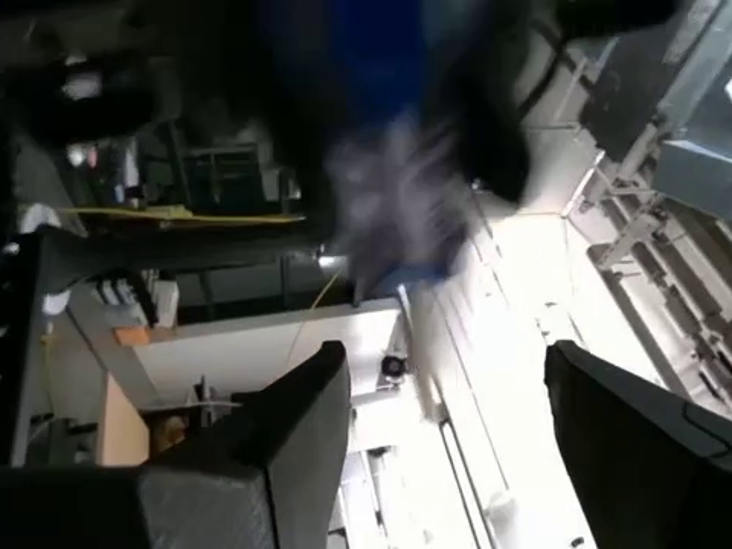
(1) Estimate the distance from the camera to point (x=497, y=316).
(a) 11.6 ft (b) 19.1 ft (c) 31.3 ft (d) 7.1 ft
Solution: a
(2) Compute the depth of point (x=662, y=446) in camera coordinates.
(a) 0.5 ft (b) 0.2 ft (c) 0.3 ft (d) 0.8 ft
Solution: b
(3) Say the depth of point (x=645, y=270).
(a) 13.1 ft (b) 6.6 ft
Solution: b
